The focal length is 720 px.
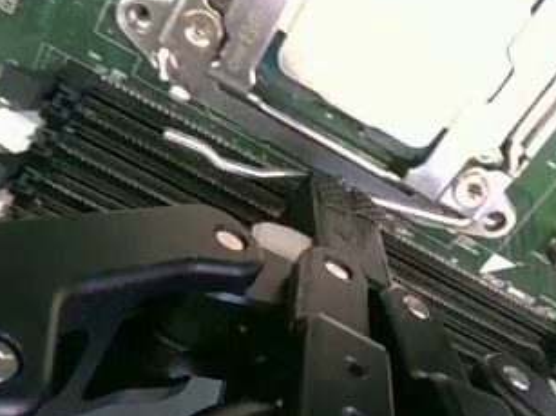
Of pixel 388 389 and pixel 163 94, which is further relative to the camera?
pixel 163 94

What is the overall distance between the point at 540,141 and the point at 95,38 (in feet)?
0.324

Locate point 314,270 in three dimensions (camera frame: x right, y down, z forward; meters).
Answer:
(0.006, 0.010, 0.115)

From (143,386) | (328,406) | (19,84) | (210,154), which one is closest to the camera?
(328,406)

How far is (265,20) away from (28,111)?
2.04 inches

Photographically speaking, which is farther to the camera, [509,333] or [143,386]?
[509,333]

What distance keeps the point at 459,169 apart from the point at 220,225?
0.229 ft

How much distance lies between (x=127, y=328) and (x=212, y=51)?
0.222ft

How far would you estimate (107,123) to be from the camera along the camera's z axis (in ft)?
0.527

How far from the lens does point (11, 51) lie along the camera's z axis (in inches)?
6.19

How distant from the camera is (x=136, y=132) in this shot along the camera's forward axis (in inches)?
6.40

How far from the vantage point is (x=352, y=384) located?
8.7 cm

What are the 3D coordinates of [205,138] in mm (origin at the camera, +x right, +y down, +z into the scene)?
(-16, -15, 164)

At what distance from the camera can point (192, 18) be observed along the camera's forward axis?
148 mm

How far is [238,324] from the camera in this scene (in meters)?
0.109

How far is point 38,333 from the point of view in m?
0.075

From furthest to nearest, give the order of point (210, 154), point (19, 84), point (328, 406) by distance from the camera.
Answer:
1. point (210, 154)
2. point (19, 84)
3. point (328, 406)

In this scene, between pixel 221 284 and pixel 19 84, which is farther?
pixel 19 84

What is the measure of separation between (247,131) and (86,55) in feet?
0.125

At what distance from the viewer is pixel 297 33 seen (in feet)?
0.480

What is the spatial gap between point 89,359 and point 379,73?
0.087 meters

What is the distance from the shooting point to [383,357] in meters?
0.097

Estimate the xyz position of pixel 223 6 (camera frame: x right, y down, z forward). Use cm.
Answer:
(-1.1, -4.1, 14.8)
